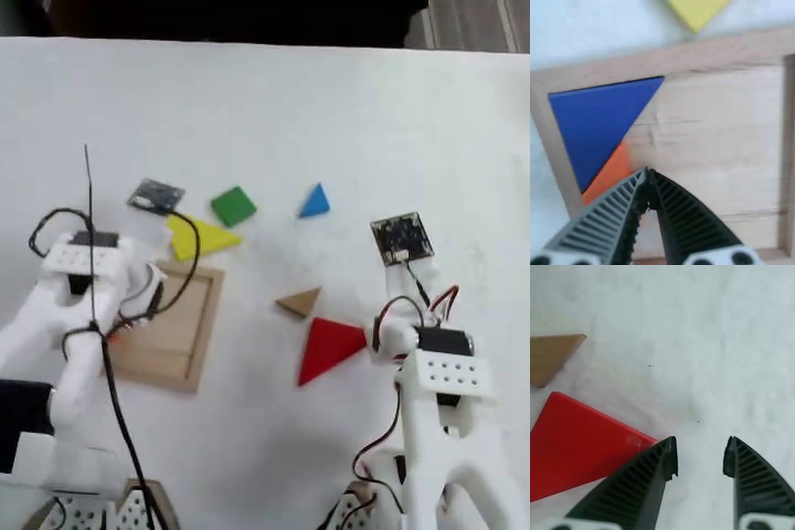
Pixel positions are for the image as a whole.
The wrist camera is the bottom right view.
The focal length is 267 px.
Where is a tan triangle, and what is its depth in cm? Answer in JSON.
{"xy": [539, 353], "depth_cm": 14.5}
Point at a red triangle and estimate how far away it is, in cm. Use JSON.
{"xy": [572, 442], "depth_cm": 14.3}
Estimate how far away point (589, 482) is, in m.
0.145
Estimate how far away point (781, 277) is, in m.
0.161
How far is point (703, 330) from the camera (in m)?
0.154
